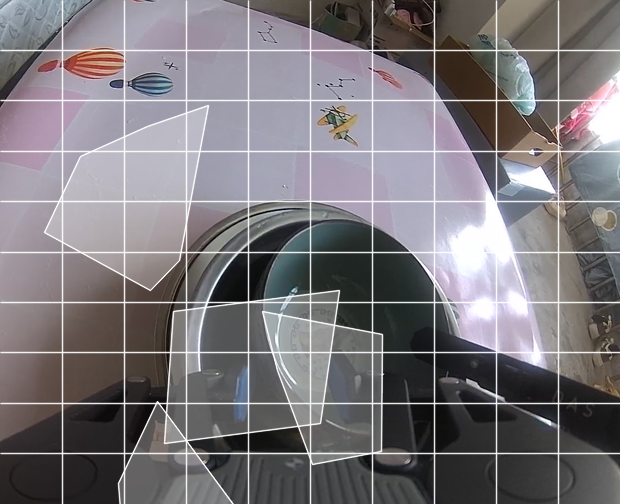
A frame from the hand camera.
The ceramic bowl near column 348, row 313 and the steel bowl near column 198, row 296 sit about 10 cm from each other.
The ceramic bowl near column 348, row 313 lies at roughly 20 cm from the camera.
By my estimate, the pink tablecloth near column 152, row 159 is 23 cm from the camera.
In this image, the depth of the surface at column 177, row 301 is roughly 15 cm.
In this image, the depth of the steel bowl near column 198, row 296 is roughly 14 cm.
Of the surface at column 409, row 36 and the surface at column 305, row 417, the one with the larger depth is the surface at column 409, row 36.
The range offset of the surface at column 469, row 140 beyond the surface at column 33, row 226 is 61 cm.
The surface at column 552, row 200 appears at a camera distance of 172 cm.
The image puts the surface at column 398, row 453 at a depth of 6 cm.
